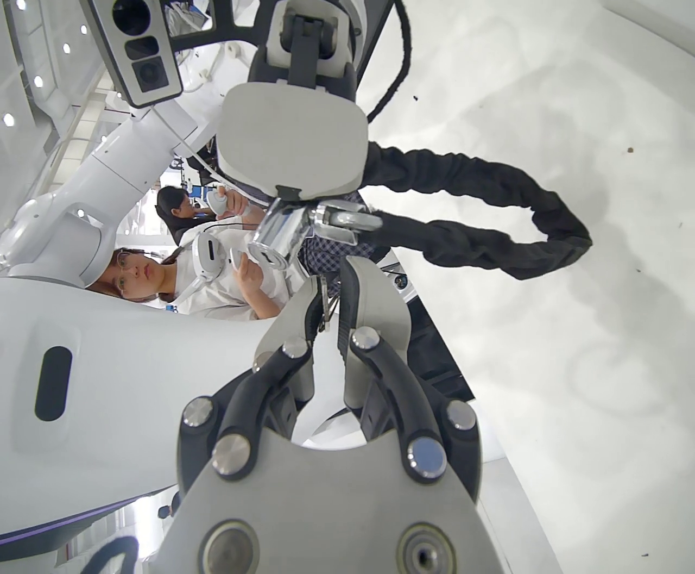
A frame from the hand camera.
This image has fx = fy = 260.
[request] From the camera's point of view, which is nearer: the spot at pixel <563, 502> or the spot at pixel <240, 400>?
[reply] The spot at pixel <240, 400>.
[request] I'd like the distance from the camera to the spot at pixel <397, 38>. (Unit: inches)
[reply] ~16.8 in.
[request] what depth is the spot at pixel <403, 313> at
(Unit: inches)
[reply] ~3.8 in.
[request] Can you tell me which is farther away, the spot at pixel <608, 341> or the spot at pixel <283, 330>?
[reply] The spot at pixel <608, 341>.
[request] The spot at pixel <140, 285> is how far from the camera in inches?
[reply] ~29.9 in.
